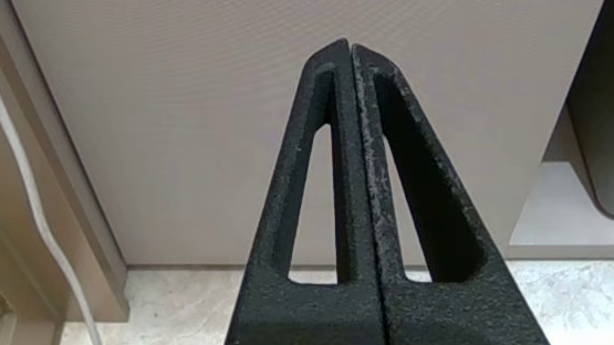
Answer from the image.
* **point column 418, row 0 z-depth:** 48.7 cm
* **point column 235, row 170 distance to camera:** 65.5 cm
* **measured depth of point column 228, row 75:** 55.0 cm
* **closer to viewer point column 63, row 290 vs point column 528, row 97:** point column 528, row 97
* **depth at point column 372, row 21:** 50.4 cm
